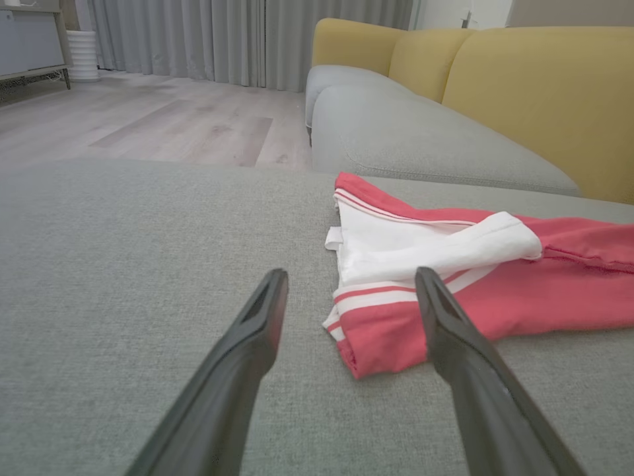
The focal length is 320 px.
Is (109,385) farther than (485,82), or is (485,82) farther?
(485,82)

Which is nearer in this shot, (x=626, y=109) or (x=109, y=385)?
(x=109, y=385)

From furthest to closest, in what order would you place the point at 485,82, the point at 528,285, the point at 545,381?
the point at 485,82 → the point at 528,285 → the point at 545,381

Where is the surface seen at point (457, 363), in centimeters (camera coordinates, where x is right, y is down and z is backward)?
(3.4, 3.0, -7.3)

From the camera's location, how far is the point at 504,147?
71.8 cm

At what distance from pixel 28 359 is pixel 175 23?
3.746 meters

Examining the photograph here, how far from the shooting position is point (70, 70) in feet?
8.365

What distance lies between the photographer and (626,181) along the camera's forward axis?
61.2 cm

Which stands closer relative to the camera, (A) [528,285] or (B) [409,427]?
(B) [409,427]

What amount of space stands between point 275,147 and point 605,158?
1402 millimetres

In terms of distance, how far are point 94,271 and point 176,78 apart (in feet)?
11.868

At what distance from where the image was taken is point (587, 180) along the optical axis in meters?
0.690

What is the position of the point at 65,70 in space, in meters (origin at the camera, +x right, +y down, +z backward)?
(-1.765, -1.180, -2.406)

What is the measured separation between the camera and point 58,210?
289mm

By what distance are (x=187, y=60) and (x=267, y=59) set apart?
30.29 inches

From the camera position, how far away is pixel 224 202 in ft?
1.034

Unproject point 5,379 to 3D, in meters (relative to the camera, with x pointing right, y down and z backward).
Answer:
(-0.149, 0.067, -0.157)

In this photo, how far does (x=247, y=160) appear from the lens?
1506mm

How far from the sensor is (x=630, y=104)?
1.987 ft

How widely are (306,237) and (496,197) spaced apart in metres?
0.278

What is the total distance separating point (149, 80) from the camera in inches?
116.70

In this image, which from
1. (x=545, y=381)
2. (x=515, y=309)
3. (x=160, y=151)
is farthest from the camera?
(x=160, y=151)

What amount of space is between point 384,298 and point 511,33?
1.329 meters
